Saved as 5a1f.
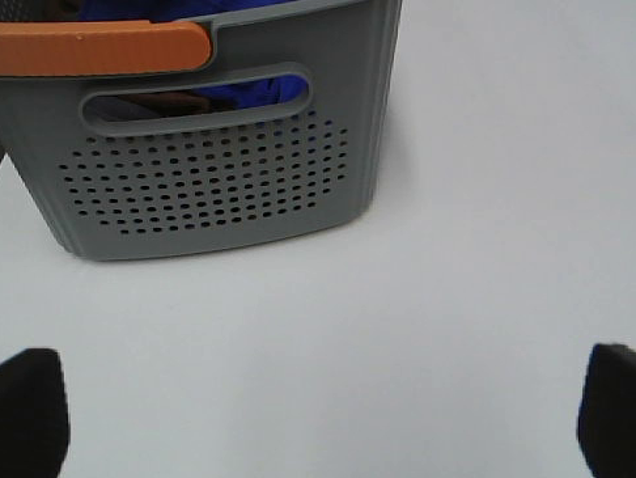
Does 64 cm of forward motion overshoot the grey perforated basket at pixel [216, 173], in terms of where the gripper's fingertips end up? yep
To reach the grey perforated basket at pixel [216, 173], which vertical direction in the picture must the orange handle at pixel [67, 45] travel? down
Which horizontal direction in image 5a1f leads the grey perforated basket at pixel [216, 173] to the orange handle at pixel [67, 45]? left
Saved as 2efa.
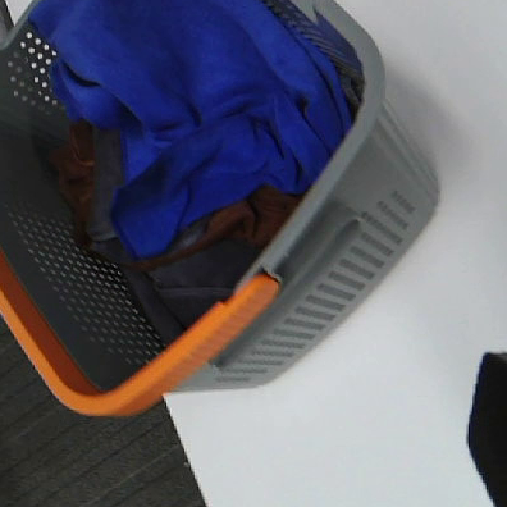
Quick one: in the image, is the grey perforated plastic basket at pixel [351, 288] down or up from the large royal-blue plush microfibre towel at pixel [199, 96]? down
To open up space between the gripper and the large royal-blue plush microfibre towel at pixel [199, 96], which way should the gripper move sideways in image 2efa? right
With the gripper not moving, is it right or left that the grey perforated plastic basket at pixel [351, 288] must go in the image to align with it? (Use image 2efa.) left
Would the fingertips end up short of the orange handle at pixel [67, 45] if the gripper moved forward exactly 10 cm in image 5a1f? yep
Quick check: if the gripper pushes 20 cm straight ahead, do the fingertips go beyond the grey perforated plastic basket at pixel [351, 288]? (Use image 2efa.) nope
